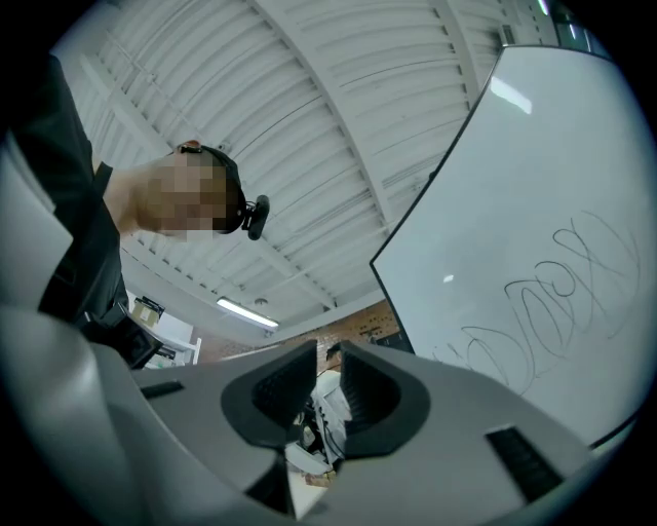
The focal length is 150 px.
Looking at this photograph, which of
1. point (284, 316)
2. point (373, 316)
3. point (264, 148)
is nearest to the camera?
point (264, 148)

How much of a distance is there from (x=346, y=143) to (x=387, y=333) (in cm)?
269.1

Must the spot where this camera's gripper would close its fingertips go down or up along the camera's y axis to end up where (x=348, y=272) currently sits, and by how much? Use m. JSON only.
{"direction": "down", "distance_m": 0.160}

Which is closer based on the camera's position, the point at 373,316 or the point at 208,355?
the point at 373,316

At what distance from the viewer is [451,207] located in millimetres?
400

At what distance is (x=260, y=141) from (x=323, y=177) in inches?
29.34

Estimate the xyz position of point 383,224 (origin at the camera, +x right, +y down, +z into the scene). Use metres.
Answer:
(0.771, -0.495, 2.000)

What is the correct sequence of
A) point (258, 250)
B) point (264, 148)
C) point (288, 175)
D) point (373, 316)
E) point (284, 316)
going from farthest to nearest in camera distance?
point (284, 316) → point (373, 316) → point (258, 250) → point (288, 175) → point (264, 148)

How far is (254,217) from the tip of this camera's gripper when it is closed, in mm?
318

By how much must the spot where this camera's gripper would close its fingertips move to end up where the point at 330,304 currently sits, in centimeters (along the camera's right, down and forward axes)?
(7.6, 83.1, 295.2)

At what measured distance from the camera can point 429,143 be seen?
138.8 centimetres

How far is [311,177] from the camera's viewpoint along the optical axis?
1.54 meters

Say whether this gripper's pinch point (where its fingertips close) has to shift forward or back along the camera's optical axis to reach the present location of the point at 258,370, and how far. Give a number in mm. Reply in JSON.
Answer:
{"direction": "back", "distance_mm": 42}

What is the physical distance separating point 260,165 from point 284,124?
0.47m

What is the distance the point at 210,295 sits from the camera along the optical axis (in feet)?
8.03

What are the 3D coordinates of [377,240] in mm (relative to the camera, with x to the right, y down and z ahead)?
(786, -311, 2325)

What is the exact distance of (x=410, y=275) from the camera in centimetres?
51.5

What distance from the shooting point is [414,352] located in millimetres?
421

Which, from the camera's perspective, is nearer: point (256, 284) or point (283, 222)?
point (283, 222)

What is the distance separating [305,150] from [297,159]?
4.89 inches

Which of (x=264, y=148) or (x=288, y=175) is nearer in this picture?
(x=264, y=148)

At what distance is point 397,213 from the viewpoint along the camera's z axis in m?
2.02

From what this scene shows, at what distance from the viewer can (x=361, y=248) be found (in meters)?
2.38

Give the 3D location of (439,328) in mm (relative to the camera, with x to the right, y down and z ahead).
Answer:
(330, 196, 371)

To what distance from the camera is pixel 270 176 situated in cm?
145.6

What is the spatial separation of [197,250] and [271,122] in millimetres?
1907

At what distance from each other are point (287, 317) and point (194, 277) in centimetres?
220.2
